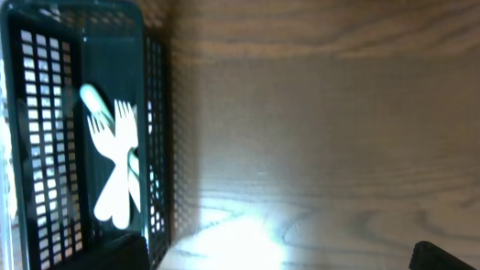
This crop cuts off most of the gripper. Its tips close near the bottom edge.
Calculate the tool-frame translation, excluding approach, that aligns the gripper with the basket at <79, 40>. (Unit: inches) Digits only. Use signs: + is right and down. [-9.0, -1.9]
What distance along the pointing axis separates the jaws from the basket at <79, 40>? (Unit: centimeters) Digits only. 28.5
